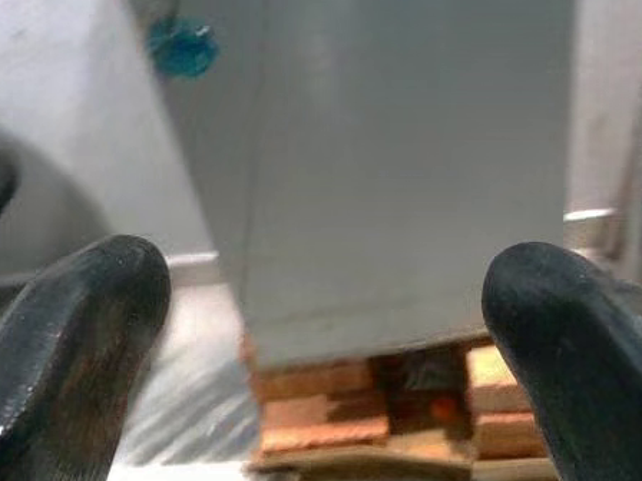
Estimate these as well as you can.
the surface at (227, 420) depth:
105 cm
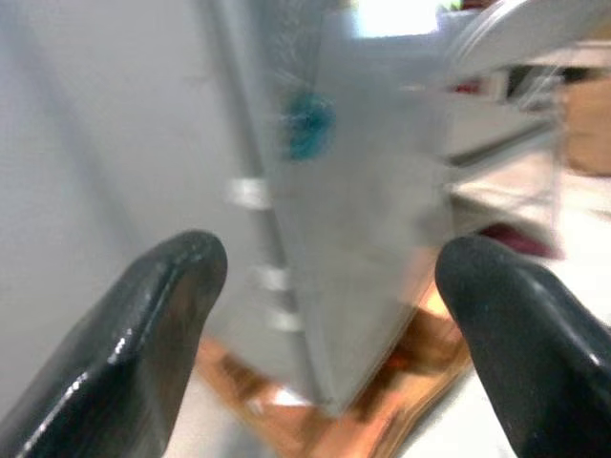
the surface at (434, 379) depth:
83 cm
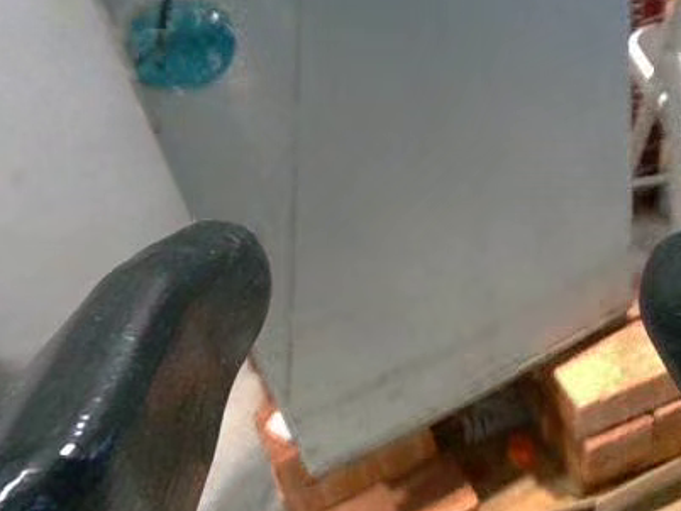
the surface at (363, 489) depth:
90 cm
